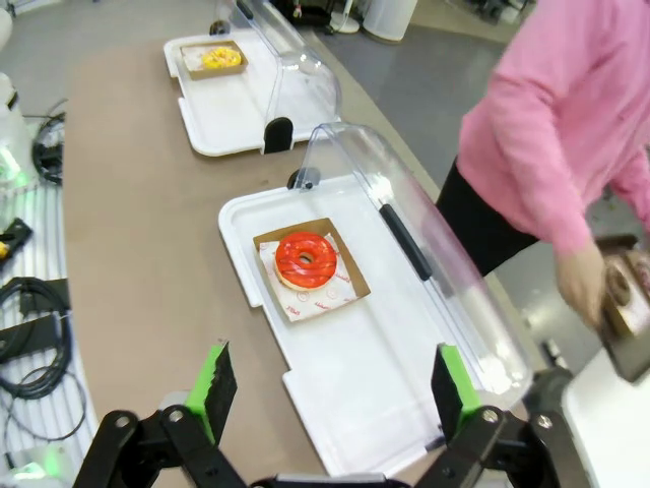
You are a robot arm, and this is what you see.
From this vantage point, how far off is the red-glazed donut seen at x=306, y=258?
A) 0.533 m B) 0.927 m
A
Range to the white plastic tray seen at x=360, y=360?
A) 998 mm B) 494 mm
B
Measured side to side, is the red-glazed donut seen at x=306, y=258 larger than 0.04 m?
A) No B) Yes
B
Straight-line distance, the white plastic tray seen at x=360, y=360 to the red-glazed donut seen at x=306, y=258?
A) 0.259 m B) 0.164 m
B
